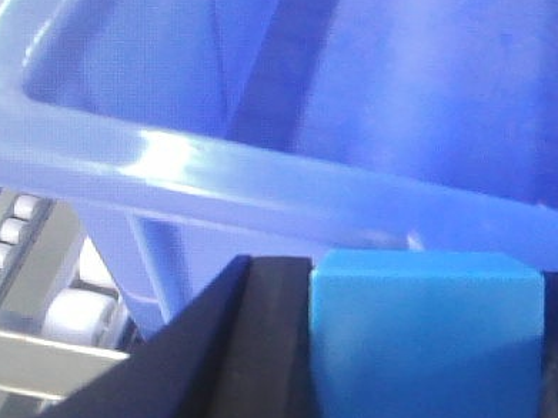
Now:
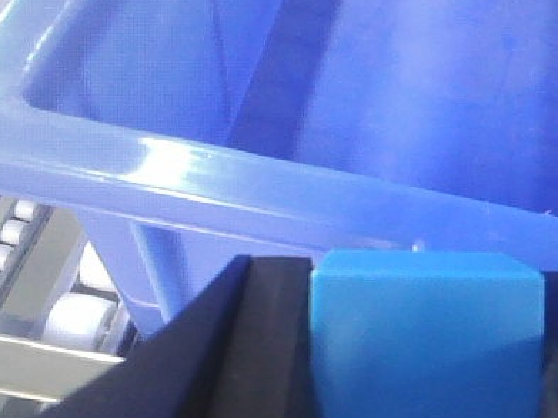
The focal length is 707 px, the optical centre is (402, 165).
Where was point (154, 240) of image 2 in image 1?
[153, 233]
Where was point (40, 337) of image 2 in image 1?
[40, 333]
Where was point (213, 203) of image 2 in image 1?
[212, 196]
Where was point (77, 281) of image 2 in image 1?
[76, 277]
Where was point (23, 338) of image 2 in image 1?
[23, 334]
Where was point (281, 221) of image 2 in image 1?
[280, 214]
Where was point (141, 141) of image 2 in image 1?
[140, 134]
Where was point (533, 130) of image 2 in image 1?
[530, 127]
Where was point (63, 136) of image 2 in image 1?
[62, 129]
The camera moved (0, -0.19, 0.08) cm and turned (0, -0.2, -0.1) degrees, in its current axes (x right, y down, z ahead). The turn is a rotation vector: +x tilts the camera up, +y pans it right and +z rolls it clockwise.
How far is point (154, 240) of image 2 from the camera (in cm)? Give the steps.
In image 1: (153, 233)
Lens distortion: small
Corrected for the turn = (153, 233) rotated by (0, 0.2, 0.1) degrees = (156, 232)
Parallax in y = 232 - 240 = -8 px, too small to triangulate
Depth by eye: about 21.7 cm
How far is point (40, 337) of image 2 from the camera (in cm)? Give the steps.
In image 1: (40, 333)
Lens distortion: small
Corrected for the turn = (40, 333) rotated by (0, 0.2, 0.1) degrees = (43, 332)
Parallax in y = 332 - 337 = -5 px, too small to triangulate
Depth by eye: about 31.6 cm
